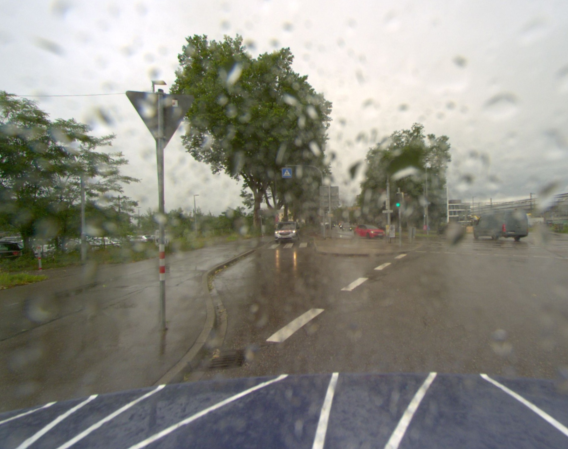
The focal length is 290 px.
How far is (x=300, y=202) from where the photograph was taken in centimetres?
7944

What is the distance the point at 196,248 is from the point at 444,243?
16.9 metres

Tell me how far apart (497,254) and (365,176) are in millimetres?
58975

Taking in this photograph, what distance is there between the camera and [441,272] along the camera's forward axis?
8103 millimetres

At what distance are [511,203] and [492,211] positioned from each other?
30.4 meters

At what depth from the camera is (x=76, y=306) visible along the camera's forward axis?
259 inches

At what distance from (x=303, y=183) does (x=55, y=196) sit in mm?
50739

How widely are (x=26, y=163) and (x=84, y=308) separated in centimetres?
870

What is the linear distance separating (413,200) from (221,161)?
3486cm

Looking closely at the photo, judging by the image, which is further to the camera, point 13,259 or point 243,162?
point 243,162

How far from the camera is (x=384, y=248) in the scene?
16053 millimetres

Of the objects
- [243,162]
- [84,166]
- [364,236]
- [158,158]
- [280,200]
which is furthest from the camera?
[280,200]

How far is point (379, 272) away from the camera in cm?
882

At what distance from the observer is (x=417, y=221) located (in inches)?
2180

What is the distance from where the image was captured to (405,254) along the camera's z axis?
1304 cm

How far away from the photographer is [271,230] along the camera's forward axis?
134ft

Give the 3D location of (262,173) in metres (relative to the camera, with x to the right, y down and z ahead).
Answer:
(-2.48, -6.69, 39.75)

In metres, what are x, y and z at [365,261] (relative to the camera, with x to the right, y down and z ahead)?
(3.45, 1.54, 11.63)

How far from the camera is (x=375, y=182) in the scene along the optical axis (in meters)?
65.6

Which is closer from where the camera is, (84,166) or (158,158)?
(158,158)

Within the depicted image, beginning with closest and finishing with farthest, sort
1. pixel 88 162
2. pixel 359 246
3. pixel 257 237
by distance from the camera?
pixel 88 162 → pixel 359 246 → pixel 257 237

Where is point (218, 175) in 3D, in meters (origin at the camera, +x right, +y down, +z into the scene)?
(-8.21, -6.60, 41.32)

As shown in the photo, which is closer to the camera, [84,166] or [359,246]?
[84,166]
